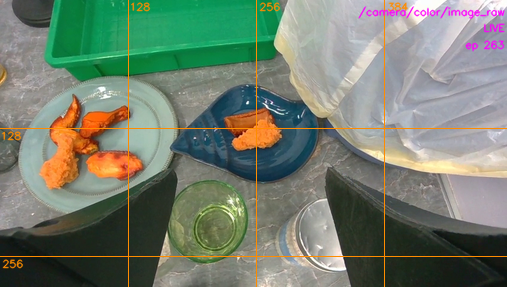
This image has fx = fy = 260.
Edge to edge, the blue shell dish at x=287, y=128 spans 0.170m.
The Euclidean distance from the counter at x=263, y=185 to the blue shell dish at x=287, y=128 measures 0.093m.
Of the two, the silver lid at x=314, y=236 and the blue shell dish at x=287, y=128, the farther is the blue shell dish.
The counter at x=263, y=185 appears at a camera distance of 0.375m.
